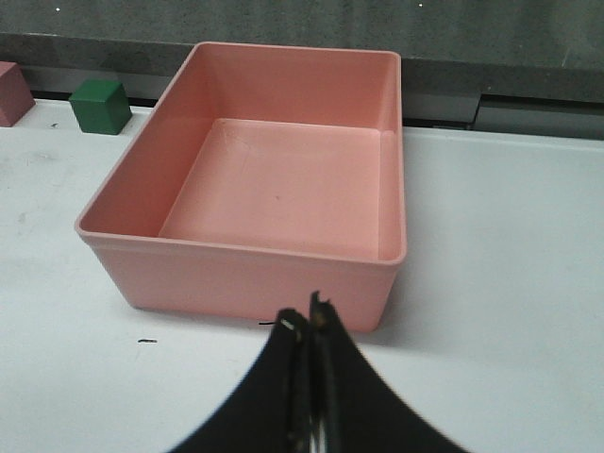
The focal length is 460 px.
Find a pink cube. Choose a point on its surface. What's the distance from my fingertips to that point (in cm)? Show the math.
Where the fingertips would meet: pixel (310, 343), depth ~ 11.7 cm
Pink cube: pixel (15, 94), depth ~ 61.0 cm
Forward = object depth - fingertip depth = 61.0 - 11.7 = 49.3 cm
Right of the fingertips ~ -37.2 cm
Down from the fingertips ~ -18.9 cm
Total distance = sqrt(forward**2 + right**2 + down**2) = sqrt(49.3**2 + (-37.2)**2 + (-18.9)**2) = 64.6 cm
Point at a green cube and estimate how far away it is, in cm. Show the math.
Pixel: (99, 103)
Edges: (91, 79), (109, 133)
Apparent size = sqrt((109 - 91)**2 + (133 - 79)**2) = 57 px
Physical size ~ 7.0 cm
Depth = focal length * physical size / apparent size = 460 * 7.0 / 57 = 56.5 cm
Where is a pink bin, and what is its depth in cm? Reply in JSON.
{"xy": [252, 197], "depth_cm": 50.3}
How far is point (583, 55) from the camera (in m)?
0.54
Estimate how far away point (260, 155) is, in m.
0.56
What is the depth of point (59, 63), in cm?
61.3
